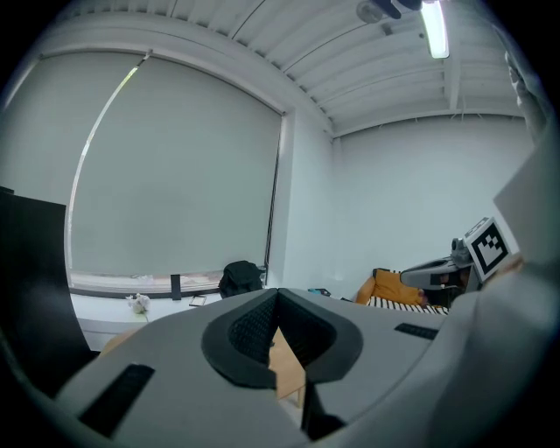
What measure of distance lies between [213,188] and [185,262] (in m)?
0.629

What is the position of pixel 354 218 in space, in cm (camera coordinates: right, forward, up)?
(110.8, 169.8, 8.8)

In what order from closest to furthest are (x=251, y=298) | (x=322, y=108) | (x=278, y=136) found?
(x=251, y=298), (x=278, y=136), (x=322, y=108)

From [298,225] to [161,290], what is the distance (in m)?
1.392

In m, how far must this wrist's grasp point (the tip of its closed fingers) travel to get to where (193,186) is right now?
1.064

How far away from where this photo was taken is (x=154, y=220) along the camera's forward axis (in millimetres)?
714

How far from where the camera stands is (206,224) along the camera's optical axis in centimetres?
97.3

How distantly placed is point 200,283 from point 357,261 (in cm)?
188.6

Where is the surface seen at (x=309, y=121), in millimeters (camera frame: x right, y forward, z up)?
(458, 1521, 1430)

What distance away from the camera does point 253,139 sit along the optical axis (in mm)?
1222

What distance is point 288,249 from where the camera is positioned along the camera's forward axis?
50.12 inches

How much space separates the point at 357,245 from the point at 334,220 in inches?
20.07

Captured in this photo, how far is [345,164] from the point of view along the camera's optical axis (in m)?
1.847

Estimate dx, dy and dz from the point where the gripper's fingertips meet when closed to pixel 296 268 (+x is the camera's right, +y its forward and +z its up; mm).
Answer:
(207, 1255, -415)

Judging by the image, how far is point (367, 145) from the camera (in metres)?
1.592

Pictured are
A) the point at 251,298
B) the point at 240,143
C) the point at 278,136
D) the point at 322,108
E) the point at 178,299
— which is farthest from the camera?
the point at 322,108

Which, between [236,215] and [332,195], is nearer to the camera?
[236,215]

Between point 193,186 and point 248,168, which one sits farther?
point 248,168

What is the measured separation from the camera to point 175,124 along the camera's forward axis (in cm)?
72.7

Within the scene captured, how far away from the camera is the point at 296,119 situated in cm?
133.8

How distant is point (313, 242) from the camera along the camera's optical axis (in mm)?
1568

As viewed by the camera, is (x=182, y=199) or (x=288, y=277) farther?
(x=288, y=277)

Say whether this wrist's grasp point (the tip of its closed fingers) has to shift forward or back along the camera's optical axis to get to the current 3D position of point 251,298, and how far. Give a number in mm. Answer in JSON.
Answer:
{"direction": "back", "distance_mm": 22}

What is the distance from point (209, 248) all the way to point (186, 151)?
0.791m

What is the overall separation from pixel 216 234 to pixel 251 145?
36.95 inches

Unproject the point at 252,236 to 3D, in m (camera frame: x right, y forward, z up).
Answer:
(-0.232, 1.278, -0.119)

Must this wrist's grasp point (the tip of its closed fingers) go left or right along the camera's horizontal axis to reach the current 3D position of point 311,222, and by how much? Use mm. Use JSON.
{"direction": "right", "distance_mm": 417}
